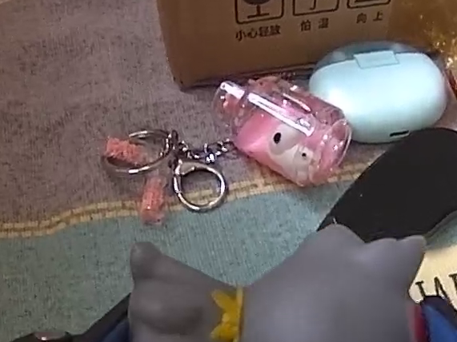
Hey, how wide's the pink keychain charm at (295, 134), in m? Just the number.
0.03

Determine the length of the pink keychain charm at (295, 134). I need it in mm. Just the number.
55

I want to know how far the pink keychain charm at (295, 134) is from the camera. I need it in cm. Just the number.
22

